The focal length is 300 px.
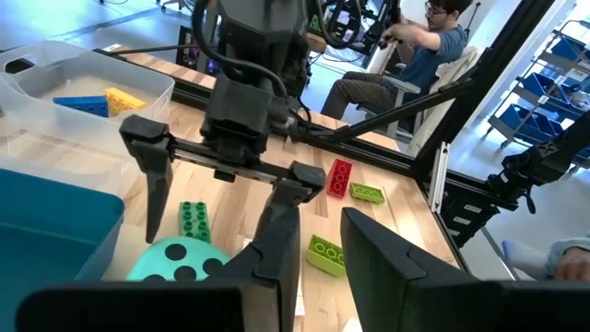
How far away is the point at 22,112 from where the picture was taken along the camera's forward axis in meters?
0.38

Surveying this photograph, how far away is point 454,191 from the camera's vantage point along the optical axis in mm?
704

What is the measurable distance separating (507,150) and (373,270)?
15.253 feet

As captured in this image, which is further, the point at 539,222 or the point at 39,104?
the point at 539,222

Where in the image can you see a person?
[433,46]

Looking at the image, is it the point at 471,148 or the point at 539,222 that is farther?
the point at 471,148

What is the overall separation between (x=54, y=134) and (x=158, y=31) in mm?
3365

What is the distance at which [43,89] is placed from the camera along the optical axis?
460mm

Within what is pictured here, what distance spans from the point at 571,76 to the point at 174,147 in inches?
183.91

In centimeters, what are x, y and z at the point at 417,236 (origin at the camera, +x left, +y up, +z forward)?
(-20.9, -11.7, 51.6)

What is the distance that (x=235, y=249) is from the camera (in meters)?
0.37

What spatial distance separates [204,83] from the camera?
69.7 cm

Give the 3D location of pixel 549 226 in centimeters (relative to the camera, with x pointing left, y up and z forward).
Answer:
(-238.9, -54.3, 278.7)

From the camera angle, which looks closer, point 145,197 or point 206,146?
point 206,146

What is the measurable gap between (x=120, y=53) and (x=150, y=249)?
612mm

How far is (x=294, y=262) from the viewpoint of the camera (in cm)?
7.6

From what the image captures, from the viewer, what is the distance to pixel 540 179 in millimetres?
661

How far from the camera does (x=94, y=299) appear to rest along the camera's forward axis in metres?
0.04
